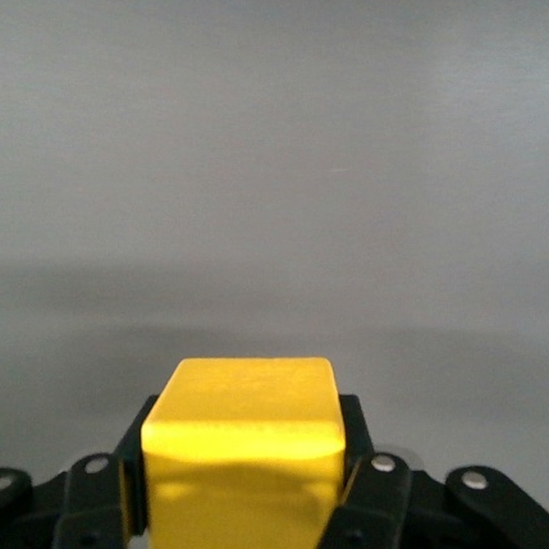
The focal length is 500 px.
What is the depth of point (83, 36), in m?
0.29
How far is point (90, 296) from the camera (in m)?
0.32
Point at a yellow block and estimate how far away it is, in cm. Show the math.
Pixel: (243, 435)
Edges: (145, 458), (342, 458)
Size in pixels = 342 - 145 = 197 px
True size ~ 4.7 cm
Depth = focal length * true size / size in pixels = 500 * 4.7 / 197 = 11.9 cm
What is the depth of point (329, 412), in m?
0.12
